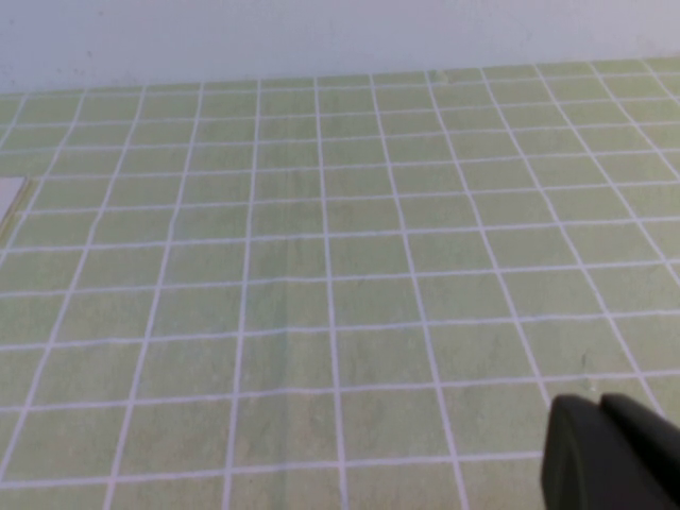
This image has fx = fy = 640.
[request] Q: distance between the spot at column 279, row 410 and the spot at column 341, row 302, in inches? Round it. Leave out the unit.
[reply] 3
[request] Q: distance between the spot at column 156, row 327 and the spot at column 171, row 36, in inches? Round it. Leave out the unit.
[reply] 12
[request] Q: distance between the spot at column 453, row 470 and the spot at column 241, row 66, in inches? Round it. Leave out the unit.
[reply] 16
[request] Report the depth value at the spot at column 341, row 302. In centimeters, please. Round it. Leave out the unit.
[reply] 35
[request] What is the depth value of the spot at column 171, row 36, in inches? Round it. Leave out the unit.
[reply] 21
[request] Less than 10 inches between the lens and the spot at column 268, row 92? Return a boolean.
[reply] false
